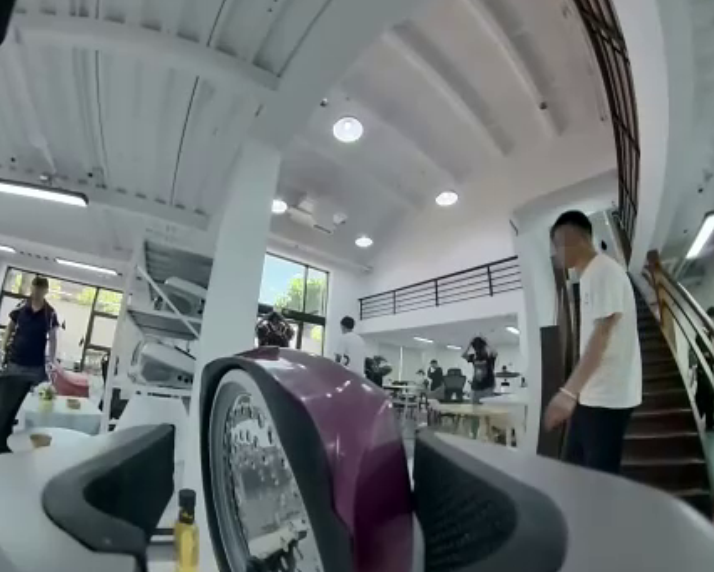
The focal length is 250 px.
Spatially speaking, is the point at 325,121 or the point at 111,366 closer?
the point at 111,366

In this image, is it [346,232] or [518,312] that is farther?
[346,232]

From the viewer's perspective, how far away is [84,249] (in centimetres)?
293.2

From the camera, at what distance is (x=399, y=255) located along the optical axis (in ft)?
26.980

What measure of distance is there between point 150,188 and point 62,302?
5.307 m

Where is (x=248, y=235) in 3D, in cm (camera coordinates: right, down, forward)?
(-60.5, -29.8, 134.4)

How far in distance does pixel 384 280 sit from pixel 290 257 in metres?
3.105

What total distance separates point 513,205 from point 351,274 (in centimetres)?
518.9

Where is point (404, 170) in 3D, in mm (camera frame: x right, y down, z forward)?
(1368, -3112, 6772)

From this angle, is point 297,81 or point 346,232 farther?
point 346,232

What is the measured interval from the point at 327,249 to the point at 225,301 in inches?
299.37

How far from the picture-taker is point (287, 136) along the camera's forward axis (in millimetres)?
1536

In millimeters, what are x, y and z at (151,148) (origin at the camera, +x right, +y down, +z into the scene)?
(-1702, -1274, 1611)

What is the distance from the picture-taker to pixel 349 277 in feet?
28.139

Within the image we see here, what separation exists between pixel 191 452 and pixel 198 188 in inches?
96.67

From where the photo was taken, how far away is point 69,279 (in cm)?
375.0

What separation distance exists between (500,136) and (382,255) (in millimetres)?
4822

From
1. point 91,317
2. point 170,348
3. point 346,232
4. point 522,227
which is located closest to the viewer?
point 170,348

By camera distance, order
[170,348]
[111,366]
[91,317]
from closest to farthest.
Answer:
[111,366] → [170,348] → [91,317]

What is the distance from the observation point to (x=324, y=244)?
8.498 m

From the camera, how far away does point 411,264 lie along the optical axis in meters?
7.878

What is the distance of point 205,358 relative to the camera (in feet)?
3.511

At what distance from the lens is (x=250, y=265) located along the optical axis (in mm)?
1305
